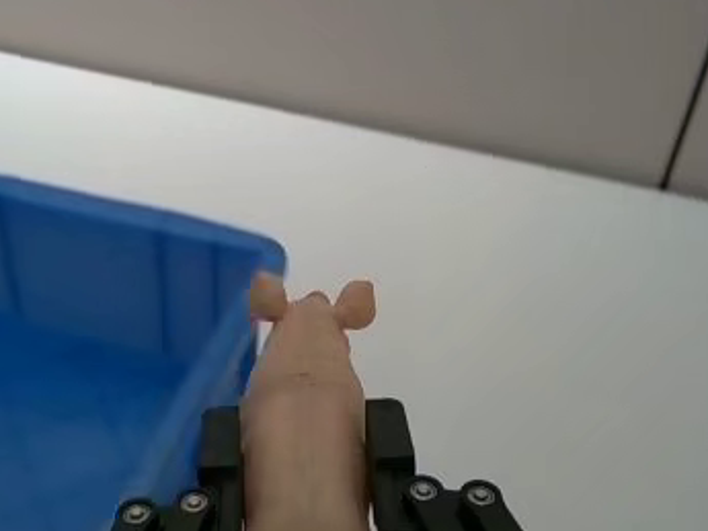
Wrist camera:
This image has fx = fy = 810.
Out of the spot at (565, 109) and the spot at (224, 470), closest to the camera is the spot at (224, 470).
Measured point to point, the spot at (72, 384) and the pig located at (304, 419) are 0.20 meters apart.
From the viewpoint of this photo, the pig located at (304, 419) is 0.16 meters away.
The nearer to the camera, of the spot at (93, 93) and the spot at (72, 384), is the spot at (72, 384).
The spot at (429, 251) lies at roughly 0.43 meters from the camera.
